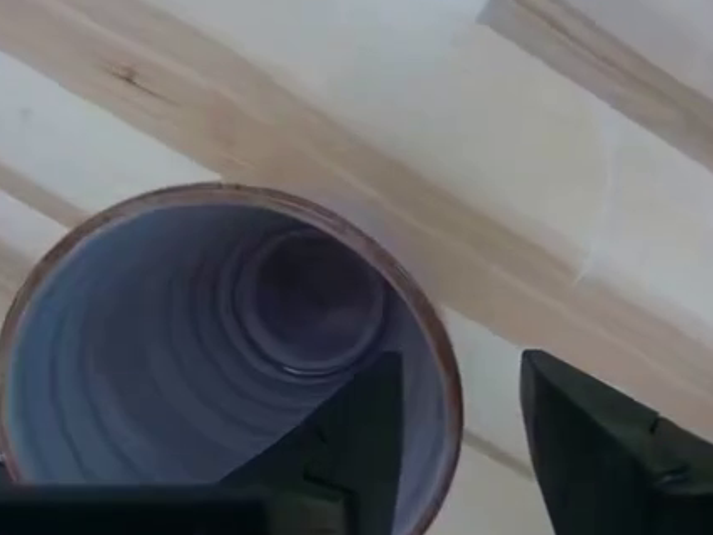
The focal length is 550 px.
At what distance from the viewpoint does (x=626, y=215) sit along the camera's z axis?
18.3 centimetres

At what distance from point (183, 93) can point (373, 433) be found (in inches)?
6.06

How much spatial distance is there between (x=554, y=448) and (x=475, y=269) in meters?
0.11

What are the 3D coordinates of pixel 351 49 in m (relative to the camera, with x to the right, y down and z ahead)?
(-0.001, -0.072, 0.183)

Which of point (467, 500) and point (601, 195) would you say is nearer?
point (601, 195)

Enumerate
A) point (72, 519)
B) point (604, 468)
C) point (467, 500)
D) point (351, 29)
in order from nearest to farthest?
point (72, 519)
point (604, 468)
point (351, 29)
point (467, 500)

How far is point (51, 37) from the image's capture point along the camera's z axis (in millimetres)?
192

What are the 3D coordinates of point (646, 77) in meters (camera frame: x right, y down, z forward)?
(0.097, -0.064, 0.175)

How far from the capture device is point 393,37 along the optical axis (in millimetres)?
181

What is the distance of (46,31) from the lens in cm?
19.2

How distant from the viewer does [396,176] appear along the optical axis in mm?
189

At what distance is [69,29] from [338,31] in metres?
0.09

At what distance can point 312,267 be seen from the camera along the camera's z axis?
6.94 inches

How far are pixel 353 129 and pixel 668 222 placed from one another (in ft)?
0.38

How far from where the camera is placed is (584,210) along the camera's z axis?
0.605 ft

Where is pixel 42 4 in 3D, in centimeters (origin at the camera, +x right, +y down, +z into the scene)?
(-10.3, -8.7, 19.0)

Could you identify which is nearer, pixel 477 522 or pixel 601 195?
pixel 601 195

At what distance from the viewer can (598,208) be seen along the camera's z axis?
184mm

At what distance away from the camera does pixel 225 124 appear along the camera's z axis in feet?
0.63

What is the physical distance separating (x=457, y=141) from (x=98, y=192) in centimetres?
12.6

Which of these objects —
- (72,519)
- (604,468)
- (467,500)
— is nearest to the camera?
(72,519)

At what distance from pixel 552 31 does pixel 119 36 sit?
0.14m
